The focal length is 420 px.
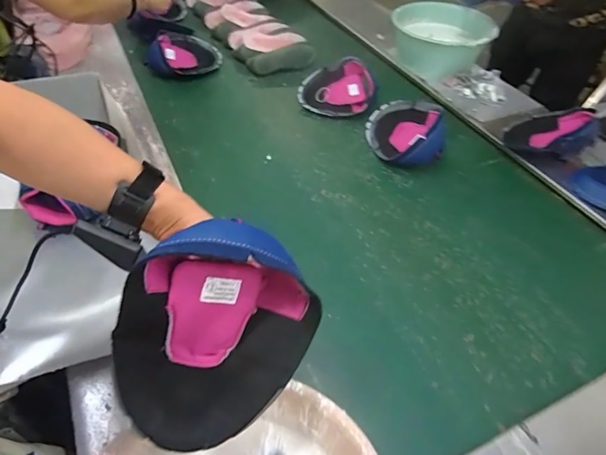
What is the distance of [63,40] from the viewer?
1443mm

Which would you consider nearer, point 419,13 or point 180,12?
point 419,13

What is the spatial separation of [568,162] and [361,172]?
498 mm

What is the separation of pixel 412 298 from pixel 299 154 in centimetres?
48.6

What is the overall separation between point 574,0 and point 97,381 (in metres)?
1.794

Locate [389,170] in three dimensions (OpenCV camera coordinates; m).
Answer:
(0.213, -0.141, 1.034)

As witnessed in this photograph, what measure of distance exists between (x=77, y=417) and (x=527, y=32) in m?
1.987

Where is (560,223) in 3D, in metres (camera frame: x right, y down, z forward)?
(0.567, -0.009, 0.928)

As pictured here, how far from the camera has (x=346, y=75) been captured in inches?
48.41

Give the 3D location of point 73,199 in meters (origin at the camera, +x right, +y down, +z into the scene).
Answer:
(-0.223, -0.027, 0.401)

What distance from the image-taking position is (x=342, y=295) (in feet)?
2.511

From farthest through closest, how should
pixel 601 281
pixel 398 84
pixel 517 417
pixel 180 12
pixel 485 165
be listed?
pixel 180 12, pixel 398 84, pixel 485 165, pixel 601 281, pixel 517 417

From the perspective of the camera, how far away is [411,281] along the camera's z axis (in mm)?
785

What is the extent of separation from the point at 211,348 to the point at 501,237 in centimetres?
72.5

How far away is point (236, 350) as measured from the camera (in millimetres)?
401

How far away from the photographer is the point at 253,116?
119.1cm

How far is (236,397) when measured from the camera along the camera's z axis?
387mm

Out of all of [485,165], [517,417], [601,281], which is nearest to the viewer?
[517,417]

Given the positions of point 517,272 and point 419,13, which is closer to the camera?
point 517,272

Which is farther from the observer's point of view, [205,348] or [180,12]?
[180,12]

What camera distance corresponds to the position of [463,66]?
1.284 meters

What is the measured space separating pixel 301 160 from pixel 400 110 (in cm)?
29.1

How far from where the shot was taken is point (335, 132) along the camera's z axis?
1141mm
